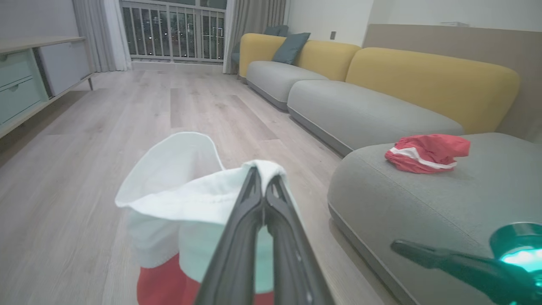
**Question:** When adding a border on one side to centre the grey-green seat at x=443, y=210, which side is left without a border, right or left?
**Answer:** left

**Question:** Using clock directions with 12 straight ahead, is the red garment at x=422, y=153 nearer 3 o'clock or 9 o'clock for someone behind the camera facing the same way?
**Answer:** 3 o'clock

